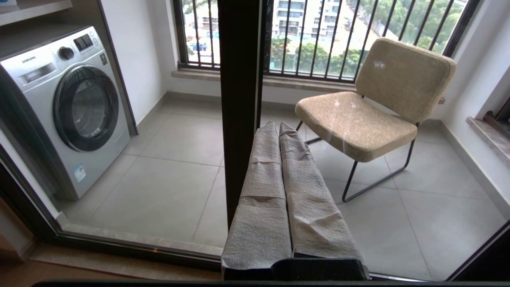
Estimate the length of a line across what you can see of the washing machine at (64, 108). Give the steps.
Physical size ≈ 87.5 cm
Opposite edges: (41, 25), (87, 190)
Apparent size = √((87 - 41)² + (190 - 25)²) = 171 px
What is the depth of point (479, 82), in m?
1.796
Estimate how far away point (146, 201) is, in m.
1.504
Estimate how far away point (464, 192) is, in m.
1.617
